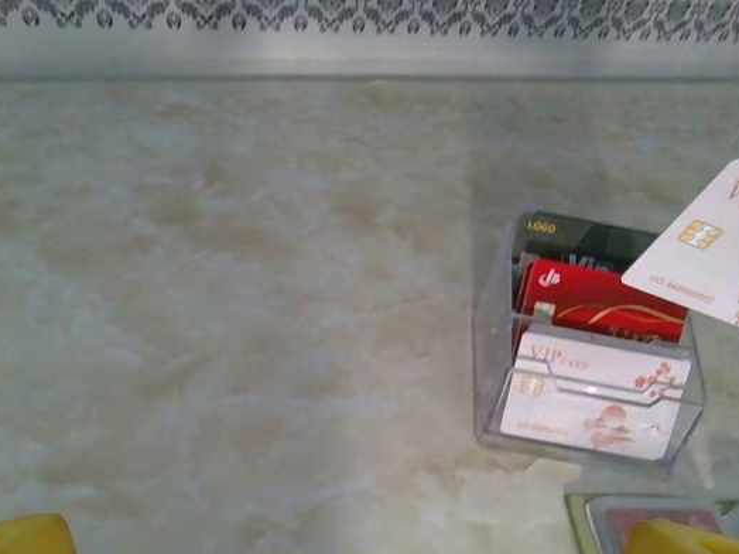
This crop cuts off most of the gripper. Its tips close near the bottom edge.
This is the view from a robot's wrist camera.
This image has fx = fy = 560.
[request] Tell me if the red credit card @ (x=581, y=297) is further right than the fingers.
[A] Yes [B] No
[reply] A
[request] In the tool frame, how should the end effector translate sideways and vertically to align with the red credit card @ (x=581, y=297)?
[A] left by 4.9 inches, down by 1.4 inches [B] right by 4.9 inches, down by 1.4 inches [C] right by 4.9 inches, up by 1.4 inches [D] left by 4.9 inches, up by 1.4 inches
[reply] B
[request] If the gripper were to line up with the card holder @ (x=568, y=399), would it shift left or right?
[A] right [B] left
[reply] A
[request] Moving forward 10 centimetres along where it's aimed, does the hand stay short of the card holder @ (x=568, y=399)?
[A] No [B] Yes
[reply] B
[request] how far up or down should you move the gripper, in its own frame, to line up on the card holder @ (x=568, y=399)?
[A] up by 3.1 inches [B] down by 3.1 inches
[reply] B
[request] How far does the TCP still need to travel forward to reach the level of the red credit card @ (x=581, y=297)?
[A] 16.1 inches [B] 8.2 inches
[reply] B
